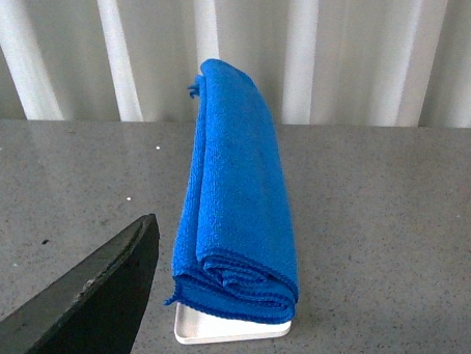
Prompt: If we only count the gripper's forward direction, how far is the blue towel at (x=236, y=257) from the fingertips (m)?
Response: I'd say 0.109 m.

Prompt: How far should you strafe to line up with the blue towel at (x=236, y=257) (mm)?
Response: That's 39 mm left.

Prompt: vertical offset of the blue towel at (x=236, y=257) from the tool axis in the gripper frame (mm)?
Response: It's 118 mm down.

